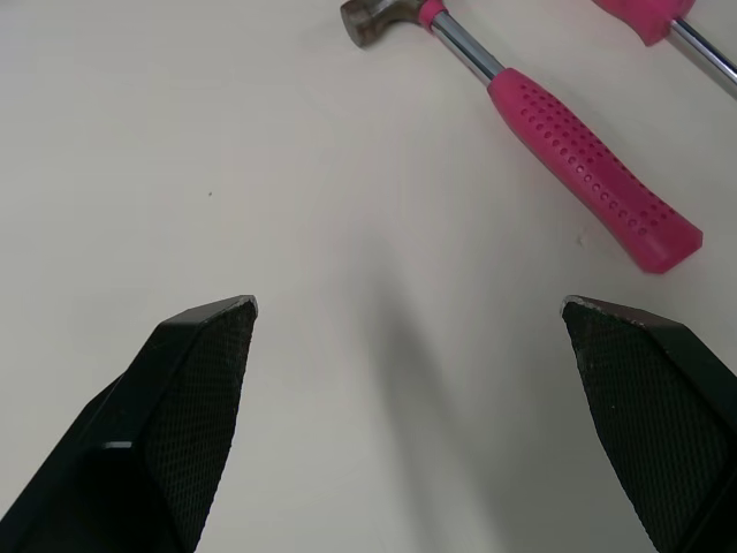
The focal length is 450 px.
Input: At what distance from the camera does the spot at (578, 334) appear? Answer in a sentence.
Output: The camera is separated from the spot at (578, 334) by 9.1 centimetres.
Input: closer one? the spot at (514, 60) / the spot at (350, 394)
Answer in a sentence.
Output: Looking at the spot at (514, 60) and the spot at (350, 394), what sits nearer the lens is the spot at (350, 394).
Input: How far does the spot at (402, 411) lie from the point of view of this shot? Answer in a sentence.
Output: From where the picture was taken, the spot at (402, 411) is about 15.1 centimetres away.
